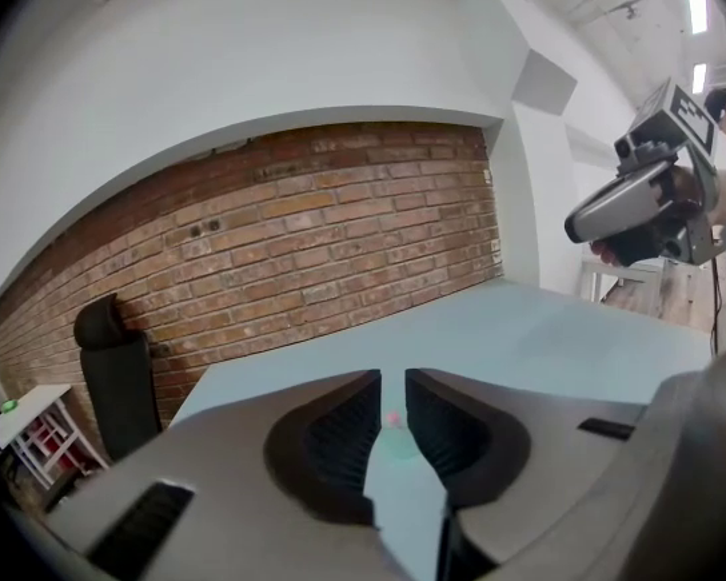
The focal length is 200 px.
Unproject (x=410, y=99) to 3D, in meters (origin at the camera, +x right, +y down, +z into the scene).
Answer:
(0.128, -0.550, 0.425)

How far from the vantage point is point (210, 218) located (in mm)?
520

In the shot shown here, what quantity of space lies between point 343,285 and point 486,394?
1.978 feet

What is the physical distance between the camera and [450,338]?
0.51 metres

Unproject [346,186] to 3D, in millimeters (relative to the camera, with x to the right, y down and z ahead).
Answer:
(-56, -326, 583)

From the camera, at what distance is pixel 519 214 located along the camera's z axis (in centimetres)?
62.0

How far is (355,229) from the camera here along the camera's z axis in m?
0.62

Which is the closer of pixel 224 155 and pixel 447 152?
pixel 224 155

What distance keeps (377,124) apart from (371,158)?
0.13m

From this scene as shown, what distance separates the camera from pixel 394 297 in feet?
2.31

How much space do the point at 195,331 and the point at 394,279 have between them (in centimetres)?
71.3

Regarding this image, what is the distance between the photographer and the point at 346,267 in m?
0.65

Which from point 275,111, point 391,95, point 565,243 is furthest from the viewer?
point 565,243

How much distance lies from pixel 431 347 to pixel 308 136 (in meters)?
0.71

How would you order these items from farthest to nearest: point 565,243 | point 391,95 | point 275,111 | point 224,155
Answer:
1. point 565,243
2. point 224,155
3. point 391,95
4. point 275,111

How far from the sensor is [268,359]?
0.60 m

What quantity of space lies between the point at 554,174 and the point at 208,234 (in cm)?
128.5

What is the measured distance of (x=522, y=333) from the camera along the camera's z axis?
0.42 m

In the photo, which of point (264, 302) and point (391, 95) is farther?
point (264, 302)

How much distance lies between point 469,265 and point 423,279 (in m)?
0.22

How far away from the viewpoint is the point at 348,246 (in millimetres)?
631

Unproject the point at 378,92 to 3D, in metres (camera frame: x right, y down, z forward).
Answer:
(0.032, -0.543, 0.406)

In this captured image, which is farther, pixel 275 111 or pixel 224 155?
pixel 224 155
